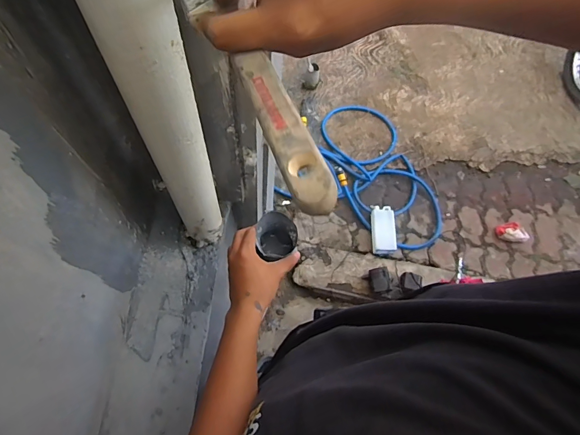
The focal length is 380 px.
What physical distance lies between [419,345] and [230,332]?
27.6cm

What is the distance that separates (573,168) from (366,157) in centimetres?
103.8

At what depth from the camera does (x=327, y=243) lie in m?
1.70

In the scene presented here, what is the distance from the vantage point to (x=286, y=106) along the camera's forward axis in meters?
0.19

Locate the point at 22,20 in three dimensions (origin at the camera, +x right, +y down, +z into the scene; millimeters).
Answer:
(-250, -185, 335)

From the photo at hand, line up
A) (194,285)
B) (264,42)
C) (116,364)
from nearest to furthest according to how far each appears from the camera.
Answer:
(264,42) → (116,364) → (194,285)

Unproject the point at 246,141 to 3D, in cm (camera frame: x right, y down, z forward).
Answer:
(-7.3, -12.8, 62.6)

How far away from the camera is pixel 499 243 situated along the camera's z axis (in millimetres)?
1764

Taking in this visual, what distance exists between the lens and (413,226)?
5.823ft

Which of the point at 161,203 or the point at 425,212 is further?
the point at 425,212

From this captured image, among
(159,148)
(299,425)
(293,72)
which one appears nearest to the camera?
(299,425)

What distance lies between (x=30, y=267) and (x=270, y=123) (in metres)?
0.35

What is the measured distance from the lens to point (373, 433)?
0.26m

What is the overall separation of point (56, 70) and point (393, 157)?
5.547 ft

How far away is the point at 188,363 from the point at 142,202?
32.2cm

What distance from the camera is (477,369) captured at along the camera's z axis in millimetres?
274

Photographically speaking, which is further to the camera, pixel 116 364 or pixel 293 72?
pixel 293 72

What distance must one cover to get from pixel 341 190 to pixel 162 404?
51.08 inches

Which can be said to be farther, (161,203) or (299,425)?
(161,203)

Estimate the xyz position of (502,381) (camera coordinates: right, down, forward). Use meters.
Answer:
(0.138, 0.107, 0.256)

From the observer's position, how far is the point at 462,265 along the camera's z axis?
5.560 ft

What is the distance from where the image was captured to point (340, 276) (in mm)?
1616

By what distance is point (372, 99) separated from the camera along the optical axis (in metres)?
2.03
